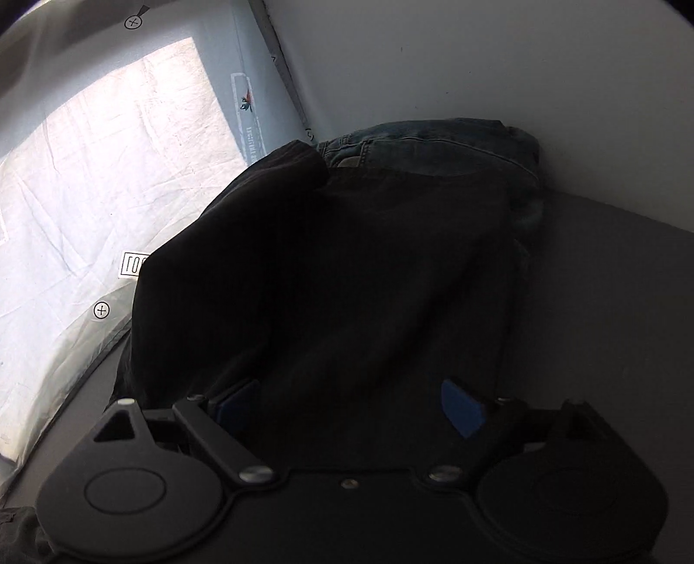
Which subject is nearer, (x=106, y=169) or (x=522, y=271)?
(x=522, y=271)

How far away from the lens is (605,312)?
0.779ft

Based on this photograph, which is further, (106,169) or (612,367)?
(106,169)

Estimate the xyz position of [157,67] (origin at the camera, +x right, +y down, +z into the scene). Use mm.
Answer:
(-301, -361, 325)

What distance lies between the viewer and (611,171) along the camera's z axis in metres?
0.294

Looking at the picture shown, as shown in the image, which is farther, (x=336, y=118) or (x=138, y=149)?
(x=336, y=118)

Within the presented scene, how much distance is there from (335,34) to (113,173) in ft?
1.344

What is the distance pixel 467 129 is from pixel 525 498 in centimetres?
37.9

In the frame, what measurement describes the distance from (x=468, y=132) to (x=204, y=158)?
0.408 m

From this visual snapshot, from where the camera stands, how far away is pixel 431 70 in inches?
14.20

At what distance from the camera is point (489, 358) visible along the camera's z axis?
0.232 meters

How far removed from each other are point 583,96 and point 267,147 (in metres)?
0.517

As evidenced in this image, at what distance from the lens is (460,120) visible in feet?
1.073

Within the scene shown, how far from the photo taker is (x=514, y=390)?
223 millimetres

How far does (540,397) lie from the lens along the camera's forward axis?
21.3 centimetres

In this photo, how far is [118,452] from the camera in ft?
0.171

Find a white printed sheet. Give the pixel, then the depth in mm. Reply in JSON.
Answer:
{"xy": [108, 182], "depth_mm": 354}

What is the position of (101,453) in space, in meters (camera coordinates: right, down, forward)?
(-0.057, 0.034, 0.050)
